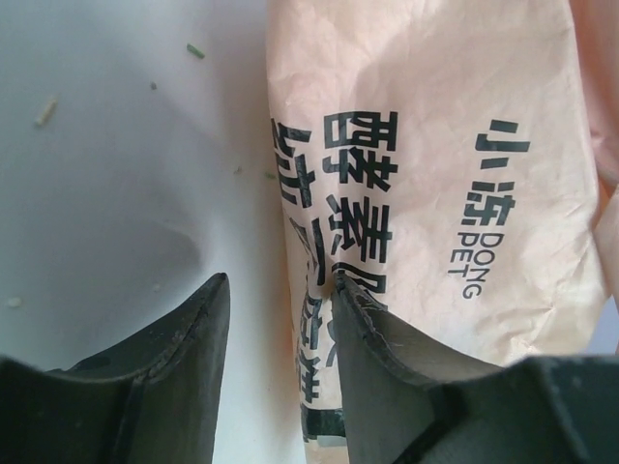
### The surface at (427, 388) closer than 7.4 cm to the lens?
yes

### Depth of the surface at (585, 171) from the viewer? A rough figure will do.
16 cm

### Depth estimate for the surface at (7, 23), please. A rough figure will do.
8 cm

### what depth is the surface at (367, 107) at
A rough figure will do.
13 cm

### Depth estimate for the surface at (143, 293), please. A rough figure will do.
13 cm

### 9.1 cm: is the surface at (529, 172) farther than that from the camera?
yes

